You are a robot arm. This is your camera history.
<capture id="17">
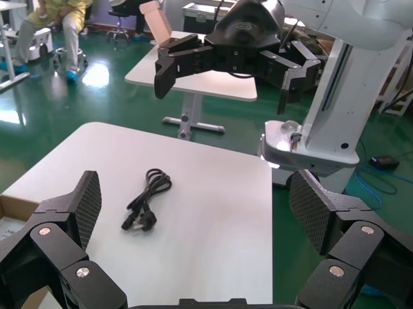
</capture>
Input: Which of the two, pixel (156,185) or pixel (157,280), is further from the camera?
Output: Pixel (156,185)
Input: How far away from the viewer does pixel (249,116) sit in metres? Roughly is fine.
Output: 3.02 m
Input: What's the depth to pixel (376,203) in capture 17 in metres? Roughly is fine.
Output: 2.16 m
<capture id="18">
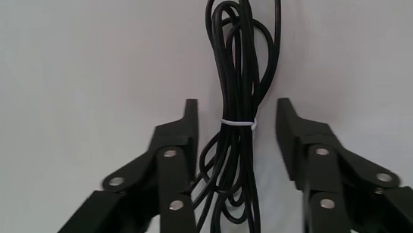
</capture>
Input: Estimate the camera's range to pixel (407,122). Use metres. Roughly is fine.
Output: 0.17 m
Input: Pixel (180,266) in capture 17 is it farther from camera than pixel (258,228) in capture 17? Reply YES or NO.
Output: NO
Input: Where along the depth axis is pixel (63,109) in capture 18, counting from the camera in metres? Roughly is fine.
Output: 0.21 m
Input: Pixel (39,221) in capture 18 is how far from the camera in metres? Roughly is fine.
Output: 0.23 m
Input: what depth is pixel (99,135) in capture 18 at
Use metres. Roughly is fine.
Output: 0.21 m
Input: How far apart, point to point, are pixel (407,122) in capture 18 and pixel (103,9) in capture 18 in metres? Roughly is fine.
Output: 0.18 m
